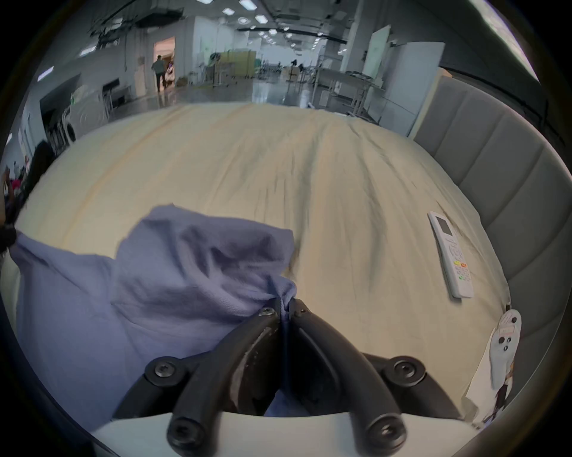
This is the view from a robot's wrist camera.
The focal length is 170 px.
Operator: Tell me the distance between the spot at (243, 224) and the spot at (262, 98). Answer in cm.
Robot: 354.0 centimeters
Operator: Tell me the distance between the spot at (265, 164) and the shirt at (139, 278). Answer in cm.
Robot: 22.2 centimeters
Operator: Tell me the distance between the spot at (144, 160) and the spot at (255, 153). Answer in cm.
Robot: 22.3 centimeters
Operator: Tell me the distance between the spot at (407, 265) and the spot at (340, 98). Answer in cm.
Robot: 516.5 centimeters
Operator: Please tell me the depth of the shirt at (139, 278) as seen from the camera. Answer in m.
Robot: 0.097 meters
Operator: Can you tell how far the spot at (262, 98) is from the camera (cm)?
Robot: 260.5 centimeters
